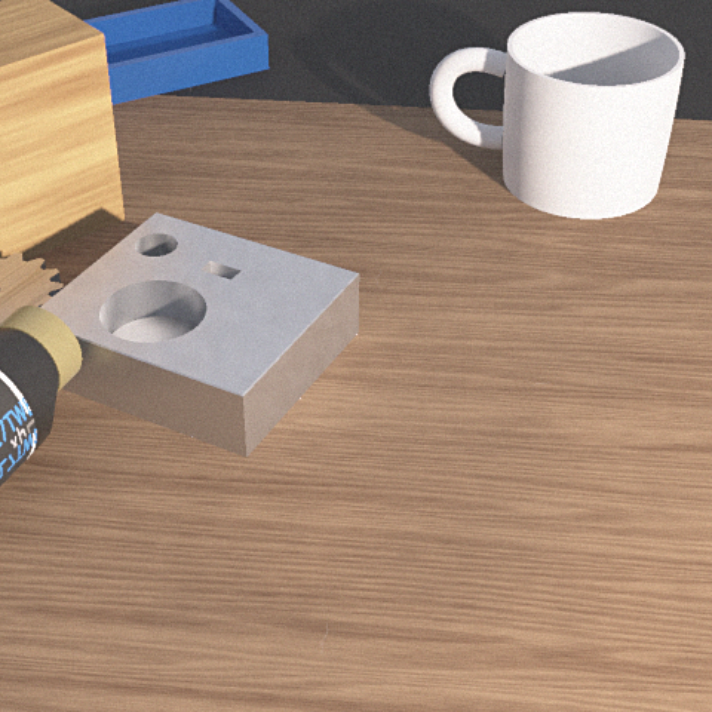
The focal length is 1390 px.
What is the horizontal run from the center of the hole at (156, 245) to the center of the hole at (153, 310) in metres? Approx. 0.042 m.
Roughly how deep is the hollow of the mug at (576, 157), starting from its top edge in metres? Approx. 0.058 m.
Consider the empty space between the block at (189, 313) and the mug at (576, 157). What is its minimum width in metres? Approx. 0.115 m.
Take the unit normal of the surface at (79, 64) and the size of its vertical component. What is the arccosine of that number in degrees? Approx. 90°.
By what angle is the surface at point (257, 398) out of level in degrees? Approx. 90°.
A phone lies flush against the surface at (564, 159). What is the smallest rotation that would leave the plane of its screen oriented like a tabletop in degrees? Approx. 88°.
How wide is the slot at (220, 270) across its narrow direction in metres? Approx. 0.007 m.
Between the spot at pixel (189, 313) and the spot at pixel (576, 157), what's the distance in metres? Approx. 0.175 m.
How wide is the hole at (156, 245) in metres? Approx. 0.016 m.
